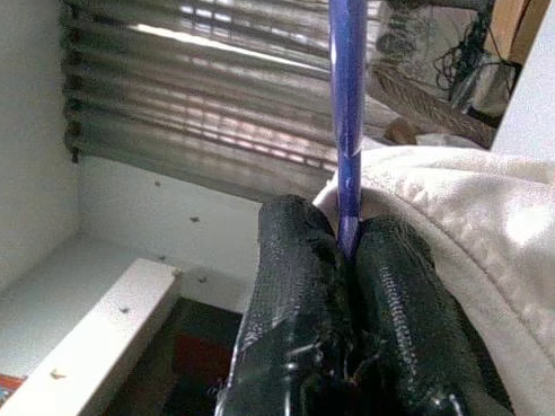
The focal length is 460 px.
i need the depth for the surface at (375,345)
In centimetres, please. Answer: Close to 6.3 centimetres.
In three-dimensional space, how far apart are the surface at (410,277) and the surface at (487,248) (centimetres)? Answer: Somewhere around 4.4 centimetres.
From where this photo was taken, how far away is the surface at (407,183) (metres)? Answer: I'd say 0.118 metres.
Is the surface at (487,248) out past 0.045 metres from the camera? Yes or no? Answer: yes
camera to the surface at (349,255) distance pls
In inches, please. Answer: Around 3.2 inches.
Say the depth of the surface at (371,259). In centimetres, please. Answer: 7.5 centimetres, roughly.
